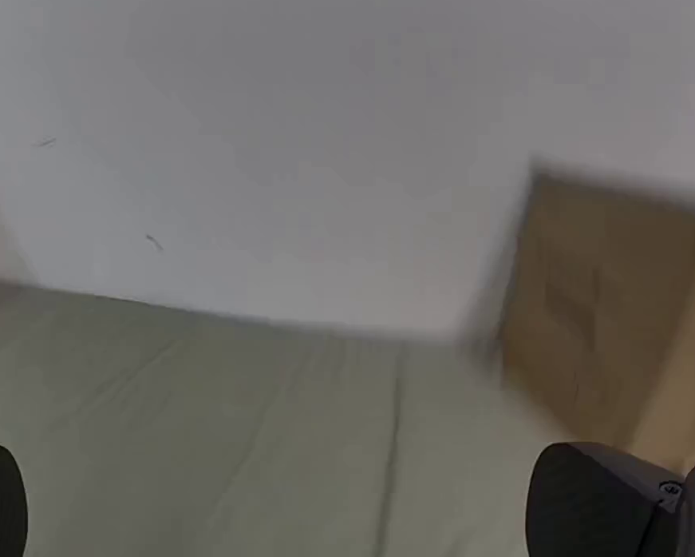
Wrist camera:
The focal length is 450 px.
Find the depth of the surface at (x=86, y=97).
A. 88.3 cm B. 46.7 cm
A

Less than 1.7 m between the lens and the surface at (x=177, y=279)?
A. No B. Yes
B

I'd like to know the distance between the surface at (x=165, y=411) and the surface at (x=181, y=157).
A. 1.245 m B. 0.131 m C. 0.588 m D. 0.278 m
C

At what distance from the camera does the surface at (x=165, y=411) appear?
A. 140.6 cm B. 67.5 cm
B

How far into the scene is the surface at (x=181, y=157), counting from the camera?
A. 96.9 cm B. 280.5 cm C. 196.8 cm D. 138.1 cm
A

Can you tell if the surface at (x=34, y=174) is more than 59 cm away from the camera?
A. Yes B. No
A

